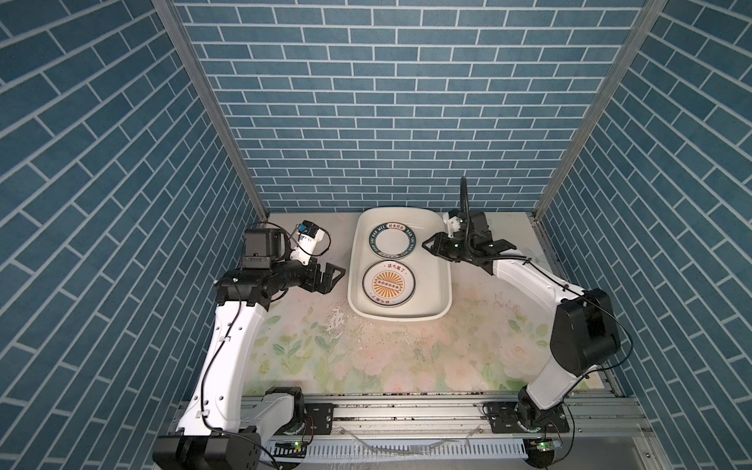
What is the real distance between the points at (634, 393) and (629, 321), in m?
0.198
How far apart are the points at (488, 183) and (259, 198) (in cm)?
94.0
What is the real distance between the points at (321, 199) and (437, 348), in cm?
75.6
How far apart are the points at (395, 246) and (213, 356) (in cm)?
74.8
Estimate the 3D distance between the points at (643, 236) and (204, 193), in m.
1.244
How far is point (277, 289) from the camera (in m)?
0.532
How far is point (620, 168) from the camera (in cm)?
83.9
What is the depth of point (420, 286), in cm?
100.1
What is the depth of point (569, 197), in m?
1.074
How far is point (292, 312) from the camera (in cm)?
95.0
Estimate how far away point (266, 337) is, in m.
0.897
